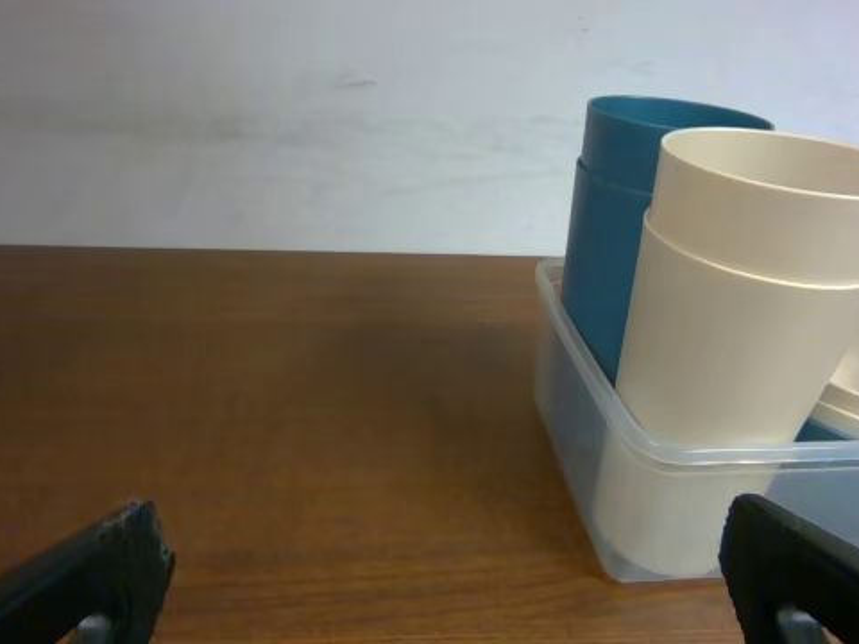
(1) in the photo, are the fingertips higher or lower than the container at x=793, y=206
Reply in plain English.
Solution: The fingertips are lower in the photo.
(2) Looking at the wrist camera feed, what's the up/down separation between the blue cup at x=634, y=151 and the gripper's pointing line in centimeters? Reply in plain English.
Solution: Should be 2.5 cm up.
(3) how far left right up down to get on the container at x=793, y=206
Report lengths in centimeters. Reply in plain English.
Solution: Correction is 10.7 cm right and 2.6 cm up.
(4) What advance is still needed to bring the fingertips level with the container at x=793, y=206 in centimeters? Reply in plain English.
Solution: The container at x=793, y=206 is 10.7 cm ahead.
